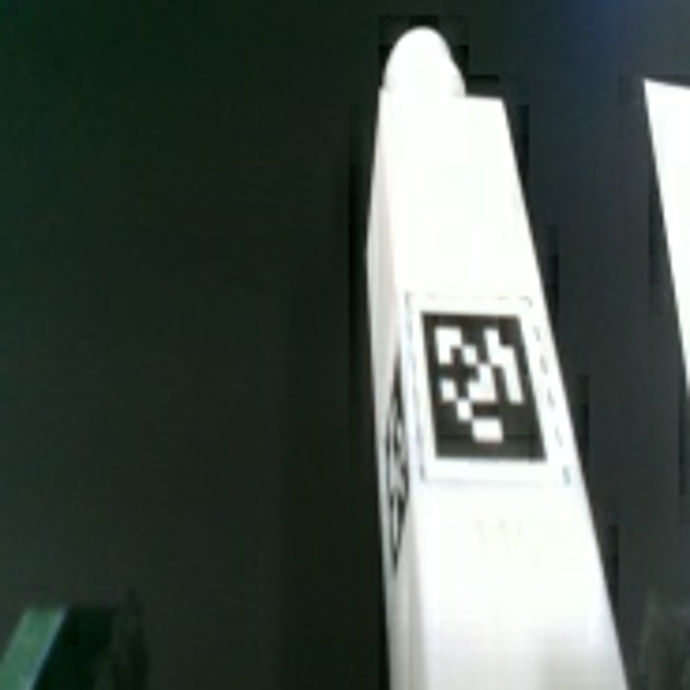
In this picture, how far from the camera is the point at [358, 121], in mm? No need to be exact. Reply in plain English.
That's 192 mm.
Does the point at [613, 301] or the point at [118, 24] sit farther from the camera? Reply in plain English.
The point at [118, 24] sits farther back.
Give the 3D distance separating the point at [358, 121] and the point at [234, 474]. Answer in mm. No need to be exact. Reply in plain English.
Around 84 mm.
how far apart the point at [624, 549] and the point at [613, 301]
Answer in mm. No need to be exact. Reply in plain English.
roughly 44 mm
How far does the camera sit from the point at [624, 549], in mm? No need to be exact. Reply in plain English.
The camera is 129 mm from the point at [624, 549].
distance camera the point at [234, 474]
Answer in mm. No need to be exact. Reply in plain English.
It's about 139 mm away.
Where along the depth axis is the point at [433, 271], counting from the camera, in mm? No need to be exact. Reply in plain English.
Estimated at 120 mm.
